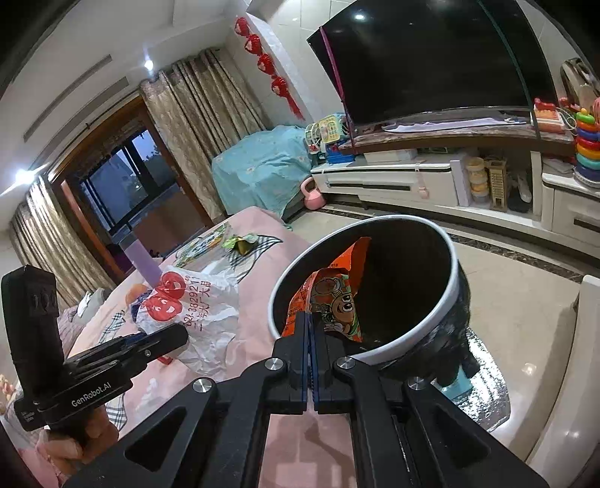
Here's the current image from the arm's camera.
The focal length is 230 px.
Query: What is the depth value of the surface at <405, 211> in m?
Result: 1.183
Query: Tell me how far into the scene the surface at <261, 128> sits, measured from the camera. Give it in m.
Result: 2.385
Query: Which object lies further away from the lens, the surface at <391, 254> or the surface at <197, 151>?
Result: surface at <197, 151>
Query: quick q: the surface at <301, 102> under 2.1 m from the cam?
Result: Yes.
Query: Given 0.1 m, is the surface at <200, 322> nearer the camera than that?
Result: No.
